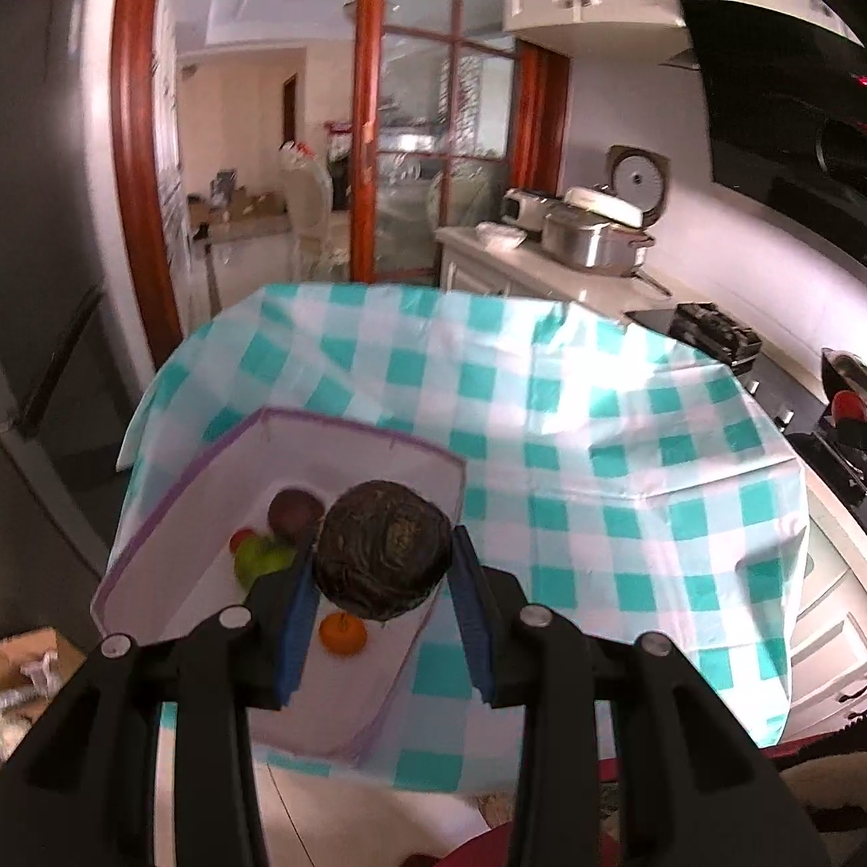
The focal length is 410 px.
<question>Not the length, the width: how wide is the dark fruit at (x=383, y=540)?</question>
<answer>Just about 0.036 meters.</answer>
<question>Need to know the nearer one: the green fruit at (x=257, y=555) or the dark fruit at (x=383, y=540).</question>
<answer>The dark fruit, I think.</answer>
